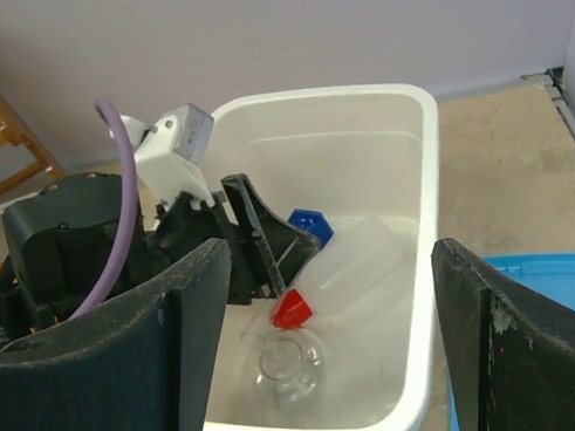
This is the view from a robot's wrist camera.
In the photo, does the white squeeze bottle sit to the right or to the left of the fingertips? Right
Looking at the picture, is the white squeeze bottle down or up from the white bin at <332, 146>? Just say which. Down
